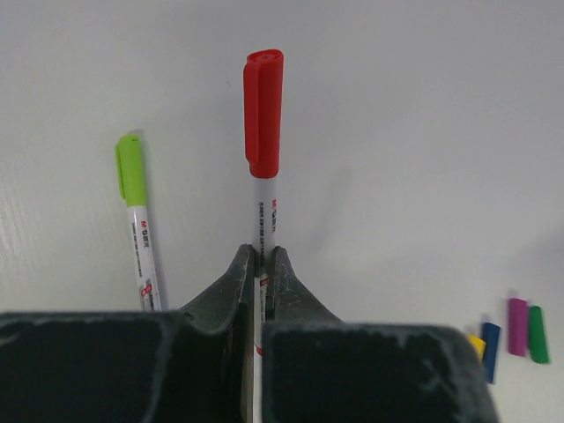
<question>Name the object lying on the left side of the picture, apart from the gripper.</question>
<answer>It is a white pen with a lime green cap.</answer>
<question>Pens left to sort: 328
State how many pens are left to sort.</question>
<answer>There are 328 pens left to sort.</answer>
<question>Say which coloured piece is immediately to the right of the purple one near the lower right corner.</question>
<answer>A green piece is next to the purple one, on its right.</answer>
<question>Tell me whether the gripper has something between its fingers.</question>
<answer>Yes, a white pen with a red cap is between the gripper's fingers.</answer>
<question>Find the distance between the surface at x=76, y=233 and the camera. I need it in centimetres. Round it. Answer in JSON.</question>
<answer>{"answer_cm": 19}</answer>
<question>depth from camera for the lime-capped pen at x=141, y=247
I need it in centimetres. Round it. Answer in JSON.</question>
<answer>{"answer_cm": 19}</answer>
